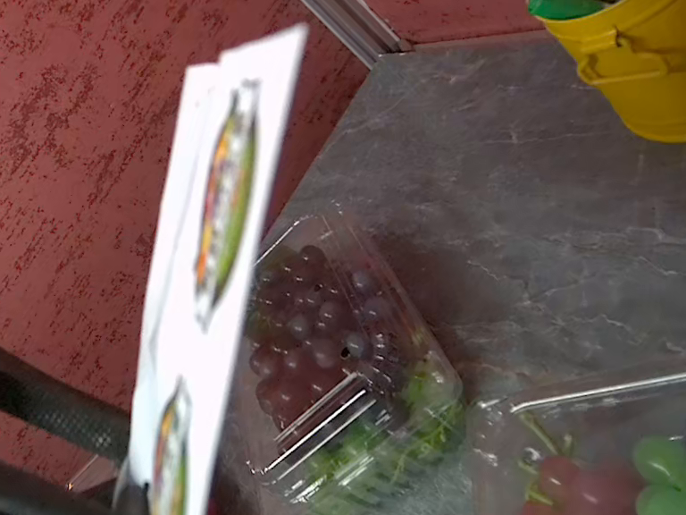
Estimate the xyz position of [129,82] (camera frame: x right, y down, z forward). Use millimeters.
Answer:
(-228, -178, 615)

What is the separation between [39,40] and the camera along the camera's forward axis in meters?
0.550

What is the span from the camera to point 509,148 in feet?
1.794

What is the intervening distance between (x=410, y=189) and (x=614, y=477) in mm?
313

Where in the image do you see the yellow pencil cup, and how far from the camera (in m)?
(676,46), 0.400 m

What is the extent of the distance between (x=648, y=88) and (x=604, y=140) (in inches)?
2.82

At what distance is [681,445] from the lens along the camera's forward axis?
312 millimetres

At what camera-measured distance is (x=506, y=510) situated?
38.2 cm

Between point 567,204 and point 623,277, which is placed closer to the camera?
point 623,277

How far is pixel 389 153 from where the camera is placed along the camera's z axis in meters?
0.648

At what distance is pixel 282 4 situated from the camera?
27.61 inches

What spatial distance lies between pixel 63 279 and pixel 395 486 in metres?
0.388

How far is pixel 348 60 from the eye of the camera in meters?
0.766

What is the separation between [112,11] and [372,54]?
32.1cm

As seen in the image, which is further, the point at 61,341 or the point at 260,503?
the point at 61,341

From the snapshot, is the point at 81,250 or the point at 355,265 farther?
the point at 81,250

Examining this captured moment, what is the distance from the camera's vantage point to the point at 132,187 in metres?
0.642

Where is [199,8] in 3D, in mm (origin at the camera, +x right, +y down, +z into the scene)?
(-156, -261, 644)
